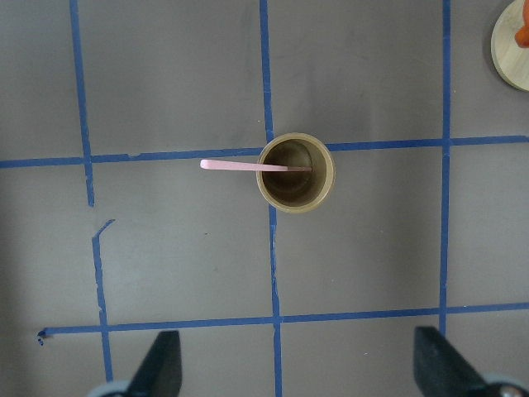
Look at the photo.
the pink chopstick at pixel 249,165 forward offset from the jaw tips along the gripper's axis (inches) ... 8.5
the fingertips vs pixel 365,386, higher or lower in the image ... higher
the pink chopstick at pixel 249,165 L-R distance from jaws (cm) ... left by 2.9
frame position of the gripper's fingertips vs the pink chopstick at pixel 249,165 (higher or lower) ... lower
